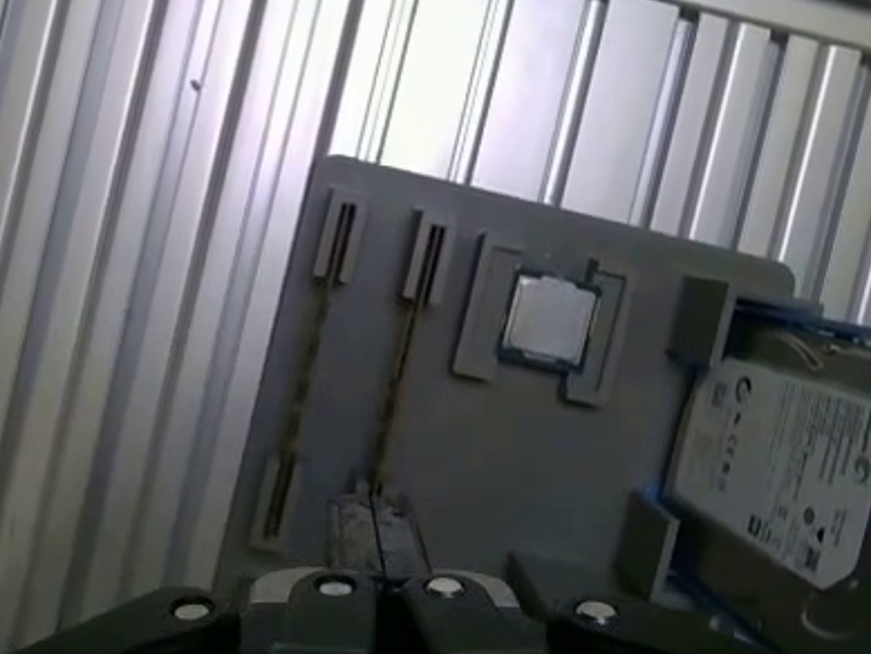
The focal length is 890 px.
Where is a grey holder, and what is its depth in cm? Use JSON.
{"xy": [473, 473], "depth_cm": 36.6}
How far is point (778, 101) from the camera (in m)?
0.37
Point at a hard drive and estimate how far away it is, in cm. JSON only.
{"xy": [798, 473], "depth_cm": 28.1}
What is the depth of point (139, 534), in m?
0.37
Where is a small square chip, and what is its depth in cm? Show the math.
Position in the image: (556, 321)
Edge pixels: (538, 361), (560, 279)
Apparent size = sqrt((560 - 538)^2 + (361 - 279)^2) = 85 px
Physical size: about 3.4 cm
Depth = focal length * physical size / apparent size = 890 * 3.4 / 85 = 35.6 cm
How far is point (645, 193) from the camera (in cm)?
37.1
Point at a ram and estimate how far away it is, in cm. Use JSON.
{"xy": [395, 375], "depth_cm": 36.2}
